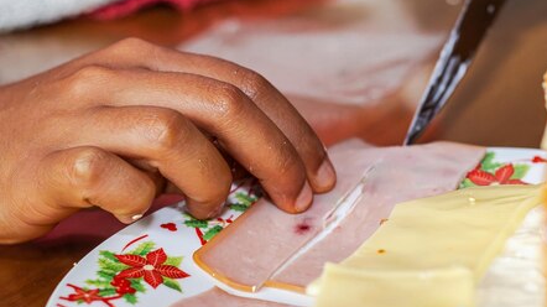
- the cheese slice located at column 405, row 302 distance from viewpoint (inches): 17.5
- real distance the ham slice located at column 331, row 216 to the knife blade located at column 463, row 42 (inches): 6.3
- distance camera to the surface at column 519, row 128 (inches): 26.6
